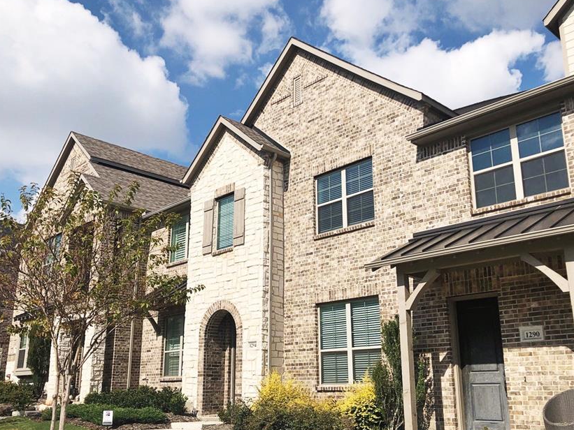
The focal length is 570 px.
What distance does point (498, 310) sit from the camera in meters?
11.4

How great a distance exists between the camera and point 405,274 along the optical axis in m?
11.2

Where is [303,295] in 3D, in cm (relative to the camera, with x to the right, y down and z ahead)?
(44, 214, 1513)

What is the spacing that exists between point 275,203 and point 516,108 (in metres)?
6.95

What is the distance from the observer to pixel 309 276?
1513 cm

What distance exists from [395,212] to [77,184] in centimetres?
717

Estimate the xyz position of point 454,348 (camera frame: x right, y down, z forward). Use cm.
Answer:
(344, 275, 1169)

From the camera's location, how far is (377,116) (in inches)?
577

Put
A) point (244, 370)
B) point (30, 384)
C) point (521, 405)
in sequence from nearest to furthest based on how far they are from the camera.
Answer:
point (521, 405) → point (244, 370) → point (30, 384)

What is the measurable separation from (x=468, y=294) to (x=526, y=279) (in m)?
1.26

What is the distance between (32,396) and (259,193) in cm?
1200

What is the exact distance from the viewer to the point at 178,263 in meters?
19.6

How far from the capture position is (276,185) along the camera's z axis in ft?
54.0

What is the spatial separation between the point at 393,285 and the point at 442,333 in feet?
5.47

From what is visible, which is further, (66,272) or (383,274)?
(383,274)

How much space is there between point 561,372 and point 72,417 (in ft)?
42.4

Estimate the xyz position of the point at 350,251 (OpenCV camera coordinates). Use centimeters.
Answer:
(159, 92, 1428)

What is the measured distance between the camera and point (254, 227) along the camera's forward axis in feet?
52.4

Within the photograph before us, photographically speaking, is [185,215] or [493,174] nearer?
[493,174]

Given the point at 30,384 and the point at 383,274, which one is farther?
the point at 30,384

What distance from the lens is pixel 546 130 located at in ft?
38.0

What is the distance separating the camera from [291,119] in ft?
55.8

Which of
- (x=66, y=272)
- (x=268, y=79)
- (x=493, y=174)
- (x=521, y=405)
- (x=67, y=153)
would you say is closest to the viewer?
(x=66, y=272)
